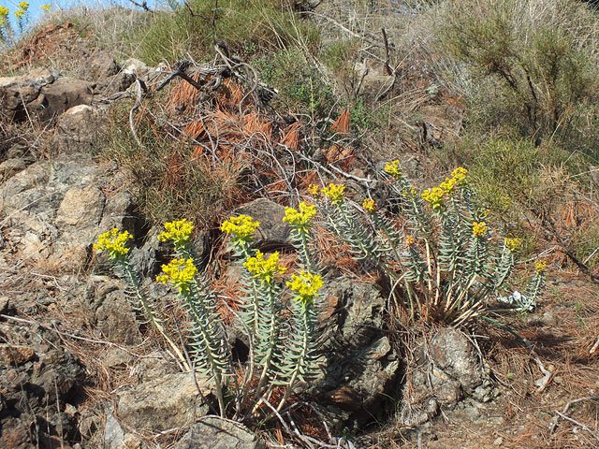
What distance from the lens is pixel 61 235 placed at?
336 cm

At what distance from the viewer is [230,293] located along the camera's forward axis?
3.20 meters

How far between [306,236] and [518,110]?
142 inches

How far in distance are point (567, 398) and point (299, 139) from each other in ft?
8.04

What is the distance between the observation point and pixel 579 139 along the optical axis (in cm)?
510

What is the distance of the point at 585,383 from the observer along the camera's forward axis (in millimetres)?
2844

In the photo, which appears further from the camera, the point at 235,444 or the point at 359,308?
the point at 359,308

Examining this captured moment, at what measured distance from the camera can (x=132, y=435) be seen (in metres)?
2.34

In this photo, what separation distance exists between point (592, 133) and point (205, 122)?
340cm

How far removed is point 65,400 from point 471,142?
3.66 metres

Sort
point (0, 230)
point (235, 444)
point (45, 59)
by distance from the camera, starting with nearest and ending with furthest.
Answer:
1. point (235, 444)
2. point (0, 230)
3. point (45, 59)

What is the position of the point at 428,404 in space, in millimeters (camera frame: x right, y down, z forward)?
(611, 856, 2818)

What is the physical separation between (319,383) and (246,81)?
2.54m

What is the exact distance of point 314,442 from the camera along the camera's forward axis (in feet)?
8.08

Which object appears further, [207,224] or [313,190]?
[207,224]

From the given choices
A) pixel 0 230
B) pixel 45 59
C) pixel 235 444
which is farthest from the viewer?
pixel 45 59

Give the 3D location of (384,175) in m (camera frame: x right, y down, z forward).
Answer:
(0.60, -0.35, 4.20)

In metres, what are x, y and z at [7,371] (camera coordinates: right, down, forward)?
(-1.18, 0.60, 2.41)

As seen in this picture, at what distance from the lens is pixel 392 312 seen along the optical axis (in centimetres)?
304

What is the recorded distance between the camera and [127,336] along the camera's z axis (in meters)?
2.90

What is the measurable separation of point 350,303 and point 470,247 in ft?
2.13

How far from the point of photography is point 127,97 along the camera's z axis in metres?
4.25

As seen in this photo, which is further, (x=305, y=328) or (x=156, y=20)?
(x=156, y=20)
